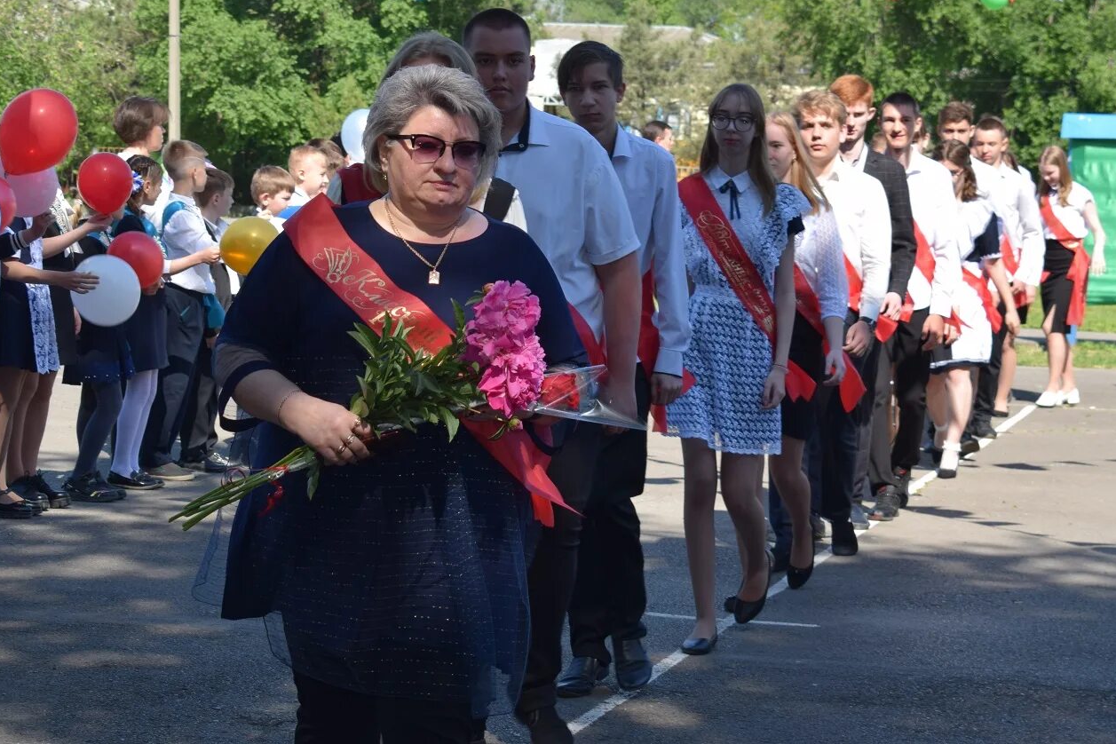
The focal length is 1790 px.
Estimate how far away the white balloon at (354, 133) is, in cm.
932.8
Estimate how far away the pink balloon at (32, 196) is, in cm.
831.2
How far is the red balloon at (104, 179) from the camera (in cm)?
845.3
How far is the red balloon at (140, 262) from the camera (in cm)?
908.6
